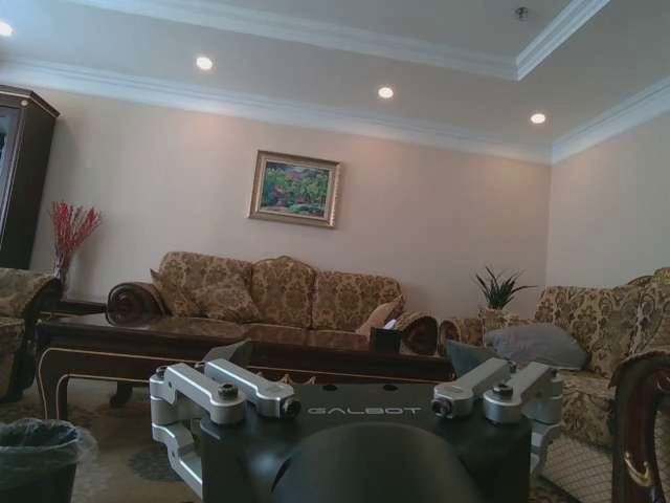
The surface at (488, 213) sits 4.03 m from the camera.
The camera sees the surface at (142, 307) at a depth of 2.68 m.
In camera coordinates, the surface at (178, 45) has a depth of 3.13 m.
In camera coordinates, the surface at (436, 38) has a depth of 2.91 m.
From where the picture was taken, the surface at (35, 173) is about 3.35 m away.
The surface at (80, 165) appears at a camera distance of 3.58 m.
Measured from the camera, the surface at (570, 184) is 3.85 m away.
The estimated distance from the surface at (178, 45) to the surface at (570, 184) is 3.64 m.
